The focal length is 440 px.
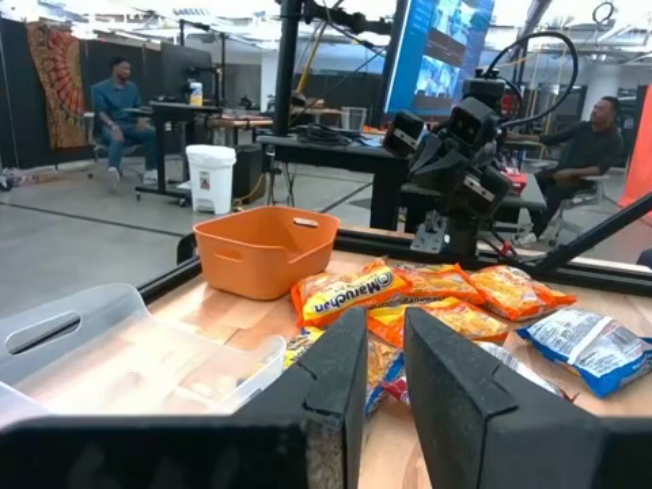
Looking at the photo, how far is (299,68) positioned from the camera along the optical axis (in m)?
1.568

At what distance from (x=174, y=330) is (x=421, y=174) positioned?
0.341 meters

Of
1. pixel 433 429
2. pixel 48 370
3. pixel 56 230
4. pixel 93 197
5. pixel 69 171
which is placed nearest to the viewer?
pixel 433 429

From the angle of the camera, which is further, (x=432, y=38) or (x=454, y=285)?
(x=432, y=38)

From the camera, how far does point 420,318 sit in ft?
0.317

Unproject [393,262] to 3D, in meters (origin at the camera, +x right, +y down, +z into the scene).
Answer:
(0.116, 0.032, 0.751)

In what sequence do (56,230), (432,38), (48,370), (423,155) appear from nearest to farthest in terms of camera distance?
1. (48,370)
2. (423,155)
3. (432,38)
4. (56,230)

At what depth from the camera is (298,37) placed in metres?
1.246

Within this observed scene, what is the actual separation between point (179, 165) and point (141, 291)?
16.020ft

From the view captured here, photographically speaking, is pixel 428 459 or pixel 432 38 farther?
pixel 432 38

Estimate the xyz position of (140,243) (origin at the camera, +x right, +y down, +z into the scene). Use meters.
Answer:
(-1.401, -0.004, 3.395)

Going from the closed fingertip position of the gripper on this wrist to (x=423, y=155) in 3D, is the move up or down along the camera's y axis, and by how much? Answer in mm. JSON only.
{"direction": "up", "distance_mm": 133}

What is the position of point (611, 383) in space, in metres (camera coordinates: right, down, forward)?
(0.273, 0.133, 0.403)

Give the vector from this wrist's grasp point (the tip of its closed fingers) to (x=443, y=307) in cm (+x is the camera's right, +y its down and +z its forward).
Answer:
(11.5, 5.0, 37.3)

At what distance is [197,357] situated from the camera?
0.433 metres

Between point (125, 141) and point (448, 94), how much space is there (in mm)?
4188

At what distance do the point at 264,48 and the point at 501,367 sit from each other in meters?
5.424

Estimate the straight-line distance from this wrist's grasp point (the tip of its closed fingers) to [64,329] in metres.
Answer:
0.356

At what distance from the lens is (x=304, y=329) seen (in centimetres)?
45.9

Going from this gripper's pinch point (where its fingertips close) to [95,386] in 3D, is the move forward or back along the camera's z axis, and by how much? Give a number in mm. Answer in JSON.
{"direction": "forward", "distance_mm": 274}

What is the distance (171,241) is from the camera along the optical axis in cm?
352.9

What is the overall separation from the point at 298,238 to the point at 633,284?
21.46 inches

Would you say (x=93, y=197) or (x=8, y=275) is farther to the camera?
(x=93, y=197)

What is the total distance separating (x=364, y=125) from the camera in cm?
159.1

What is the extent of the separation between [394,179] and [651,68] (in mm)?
4182

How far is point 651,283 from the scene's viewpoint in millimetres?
676

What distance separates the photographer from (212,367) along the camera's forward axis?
419mm
